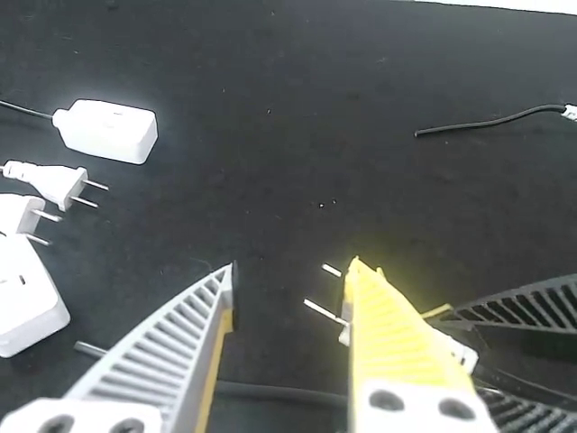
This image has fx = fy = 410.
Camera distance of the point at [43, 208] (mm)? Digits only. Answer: 219
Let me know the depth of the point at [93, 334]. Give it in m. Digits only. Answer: 0.189
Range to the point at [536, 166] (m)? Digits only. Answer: 0.310
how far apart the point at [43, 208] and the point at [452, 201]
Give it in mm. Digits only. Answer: 248
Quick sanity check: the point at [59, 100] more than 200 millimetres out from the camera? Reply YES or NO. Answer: YES
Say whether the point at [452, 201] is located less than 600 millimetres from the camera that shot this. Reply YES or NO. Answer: YES
